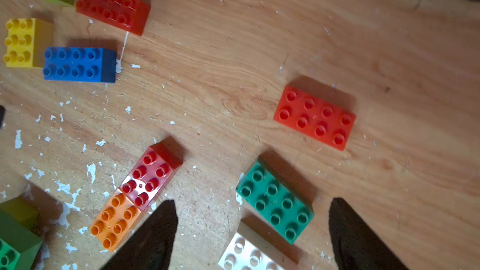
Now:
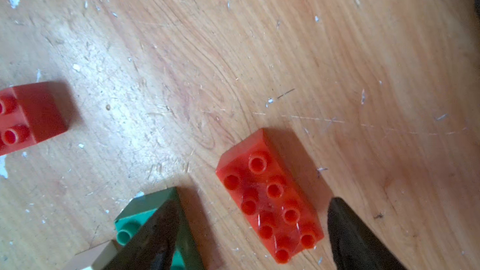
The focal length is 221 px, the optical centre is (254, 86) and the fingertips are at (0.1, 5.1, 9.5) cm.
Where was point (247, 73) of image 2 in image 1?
[260, 62]
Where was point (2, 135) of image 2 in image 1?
[155, 175]
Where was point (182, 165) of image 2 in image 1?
[255, 139]
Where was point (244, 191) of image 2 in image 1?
[294, 118]
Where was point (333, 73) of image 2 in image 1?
[303, 30]
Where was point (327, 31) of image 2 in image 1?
[286, 13]
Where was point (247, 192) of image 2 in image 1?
[296, 117]
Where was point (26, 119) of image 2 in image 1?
[163, 160]
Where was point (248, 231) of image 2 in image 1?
[317, 154]
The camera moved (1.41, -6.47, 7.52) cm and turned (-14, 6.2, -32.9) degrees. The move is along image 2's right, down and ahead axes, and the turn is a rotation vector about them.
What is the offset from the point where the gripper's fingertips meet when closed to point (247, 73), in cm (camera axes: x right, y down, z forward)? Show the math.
Same point in image 1: (260, 62)
Lens distortion: small
With the camera's turn undone = (260, 62) rotated by (14, -6.2, 32.9) degrees = (265, 9)
Shift in y = 9 − 73 = -64 px
Pixels from centre = 9 − 86 = -77 px
Depth = (focal length × move down − pixels from centre × move ahead) ÷ shift = (221 × (-6.47) − (-77) × 7.52) ÷ (-64) = (-1429.87 − (-579.04)) ÷ (-64) = -850.83 ÷ (-64) = 13.3 cm
Right of the camera = (x − centre x) × depth ÷ focal length = (247 − 254) × 13.3 ÷ 221 = -0.4 cm
Down from the camera = (y − centre y) × depth ÷ focal length = (73 − 86) × 13.3 ÷ 221 = -0.8 cm
From the fingertips = (right, down, depth) − fingertips = (-0.4, -0.8, 13.3) − (0.1, 5.1, 9.5) = (-0.5, -5.9, 3.8) cm
Between the fingers? no
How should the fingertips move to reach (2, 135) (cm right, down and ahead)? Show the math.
Same point in image 1: (155, 175)
Lens distortion: small
With the camera's turn undone = (155, 175) rotated by (14, -6.2, 32.9) degrees = (111, 48)
Shift in x = 111 − 2 = 109 px
Pixels from centre = 111 − 254 = -143 px
Depth = (focal length × move right − pixels from centre × move ahead) ÷ shift = (221 × 1.41 − (-143) × 7.52) ÷ 109 = (311.61 − (-1075.36)) ÷ 109 = 1386.97 ÷ 109 = 12.7 cm
Right of the camera ≈ -14.5 cm
Down from the camera ≈ 2.6 cm
From the fingertips = (right, down, depth) − fingertips = (-14.5, 2.6, 12.7) − (0.1, 5.1, 9.5) = (-14.6, -2.5, 3.2) cm
Between the fingers? no
